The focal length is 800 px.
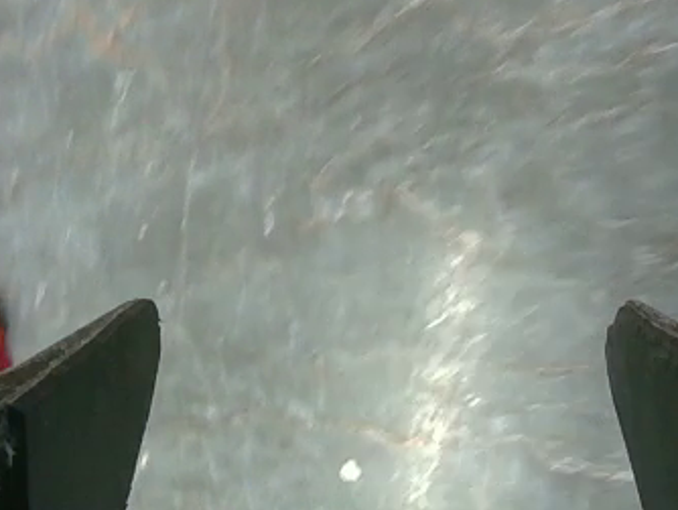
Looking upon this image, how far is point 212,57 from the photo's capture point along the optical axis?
13.15 inches

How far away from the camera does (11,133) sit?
1.284 ft

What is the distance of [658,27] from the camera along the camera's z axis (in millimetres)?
248

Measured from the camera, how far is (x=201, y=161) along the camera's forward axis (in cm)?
33.5

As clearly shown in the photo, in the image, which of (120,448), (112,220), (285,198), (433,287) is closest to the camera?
(120,448)

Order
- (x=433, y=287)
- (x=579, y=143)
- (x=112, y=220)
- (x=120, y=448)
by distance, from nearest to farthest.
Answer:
(x=120, y=448) → (x=579, y=143) → (x=433, y=287) → (x=112, y=220)

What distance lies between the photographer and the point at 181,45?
0.342 meters

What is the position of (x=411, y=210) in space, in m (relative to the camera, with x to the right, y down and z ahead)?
(0.026, -0.016, 0.289)

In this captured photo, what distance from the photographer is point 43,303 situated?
0.377m

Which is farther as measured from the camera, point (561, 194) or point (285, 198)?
point (285, 198)

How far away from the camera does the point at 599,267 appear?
0.839ft

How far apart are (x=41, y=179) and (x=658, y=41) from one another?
0.913 ft

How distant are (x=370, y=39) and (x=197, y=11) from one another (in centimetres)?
8.5

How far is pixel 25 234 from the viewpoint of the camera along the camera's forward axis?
1.262ft

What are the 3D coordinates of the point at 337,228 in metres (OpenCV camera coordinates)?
(0.000, -0.010, 0.303)

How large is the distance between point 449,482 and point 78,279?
0.192 metres

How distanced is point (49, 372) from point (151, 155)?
0.816ft

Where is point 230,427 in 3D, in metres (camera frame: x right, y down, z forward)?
(-0.043, 0.069, 0.325)

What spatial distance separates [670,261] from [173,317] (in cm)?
20.0

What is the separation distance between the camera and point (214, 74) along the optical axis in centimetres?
33.3

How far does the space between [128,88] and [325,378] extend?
158mm

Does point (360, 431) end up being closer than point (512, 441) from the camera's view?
No

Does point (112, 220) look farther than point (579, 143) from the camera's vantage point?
Yes
